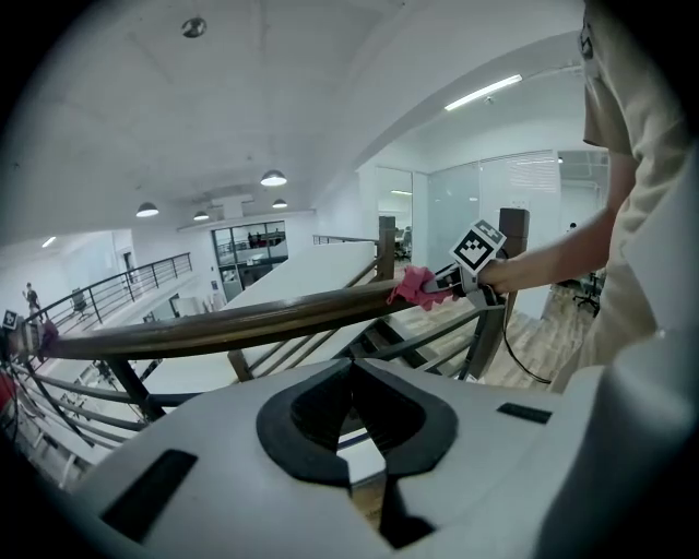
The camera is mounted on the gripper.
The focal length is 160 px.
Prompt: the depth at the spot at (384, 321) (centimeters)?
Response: ~215.3 centimeters

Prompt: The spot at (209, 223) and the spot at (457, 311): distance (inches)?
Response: ~362.4 inches

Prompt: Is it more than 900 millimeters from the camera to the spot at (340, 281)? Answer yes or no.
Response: yes

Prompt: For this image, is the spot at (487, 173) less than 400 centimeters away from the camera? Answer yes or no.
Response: yes

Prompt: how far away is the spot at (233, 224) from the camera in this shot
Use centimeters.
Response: ~654.2 centimeters

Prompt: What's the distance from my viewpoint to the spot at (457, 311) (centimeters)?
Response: ~224.1 centimeters

